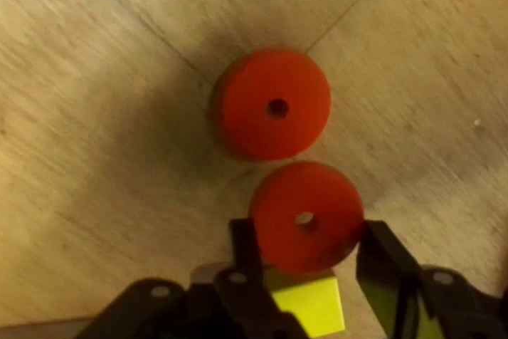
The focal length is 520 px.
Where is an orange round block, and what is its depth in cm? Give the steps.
Position in the image: (302, 186)
Opposite edges: (291, 163), (324, 270)
Size in pixels = √((324 - 291)² + (270 - 163)²) = 112 px
Real size ≈ 3.6 cm
Distance = focal length · real size / size in pixels = 520 · 3.6 / 112 = 16.7 cm
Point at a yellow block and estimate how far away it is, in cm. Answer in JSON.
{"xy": [316, 311], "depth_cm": 19.9}
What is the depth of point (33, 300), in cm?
20.7
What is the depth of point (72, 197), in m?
0.188
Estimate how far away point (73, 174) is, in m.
0.183
